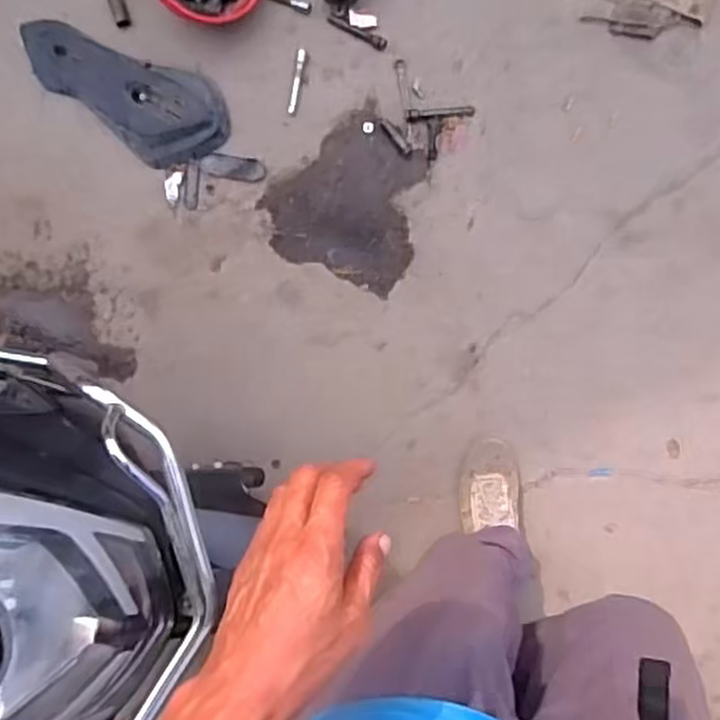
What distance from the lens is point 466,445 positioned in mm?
1342

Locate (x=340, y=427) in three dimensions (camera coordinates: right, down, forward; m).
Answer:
(-0.036, 0.124, 1.358)

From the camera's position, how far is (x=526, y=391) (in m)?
1.34

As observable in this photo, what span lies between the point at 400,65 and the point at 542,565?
0.97 metres

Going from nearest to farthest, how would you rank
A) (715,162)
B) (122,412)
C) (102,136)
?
(122,412) → (715,162) → (102,136)

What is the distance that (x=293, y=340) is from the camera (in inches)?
54.27

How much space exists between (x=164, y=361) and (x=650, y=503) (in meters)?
0.94

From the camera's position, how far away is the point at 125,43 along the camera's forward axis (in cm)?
144.4

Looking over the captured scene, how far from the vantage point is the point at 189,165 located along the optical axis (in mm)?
1402

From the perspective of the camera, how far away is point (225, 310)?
1401 millimetres

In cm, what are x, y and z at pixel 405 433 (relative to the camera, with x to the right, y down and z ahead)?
(8.5, 13.5, 135.4)

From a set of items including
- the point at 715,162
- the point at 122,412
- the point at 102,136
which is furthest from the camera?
the point at 102,136

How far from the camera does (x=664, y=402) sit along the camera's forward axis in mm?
1321

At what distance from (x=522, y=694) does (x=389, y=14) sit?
3.885ft

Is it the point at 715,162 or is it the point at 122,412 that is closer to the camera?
the point at 122,412

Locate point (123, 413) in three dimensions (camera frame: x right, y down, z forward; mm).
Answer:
(-259, 58, 821)

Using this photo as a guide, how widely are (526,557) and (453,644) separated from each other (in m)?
0.70

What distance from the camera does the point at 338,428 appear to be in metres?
1.36

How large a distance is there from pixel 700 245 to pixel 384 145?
612 millimetres

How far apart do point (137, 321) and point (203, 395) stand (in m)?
0.20

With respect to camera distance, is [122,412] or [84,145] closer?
[122,412]

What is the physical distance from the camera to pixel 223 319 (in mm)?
1403

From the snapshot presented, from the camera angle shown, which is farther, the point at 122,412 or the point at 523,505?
the point at 523,505
